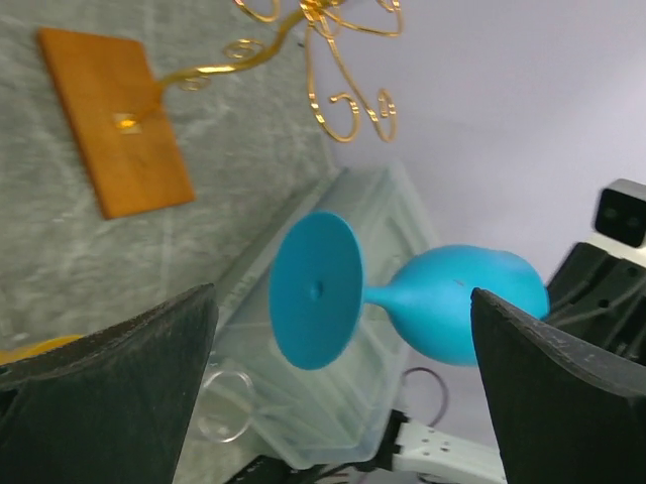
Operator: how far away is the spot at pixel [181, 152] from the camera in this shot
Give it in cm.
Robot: 59.5
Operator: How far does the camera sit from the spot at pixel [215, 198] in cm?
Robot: 65.1
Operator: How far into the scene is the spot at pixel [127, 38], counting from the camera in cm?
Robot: 58.9
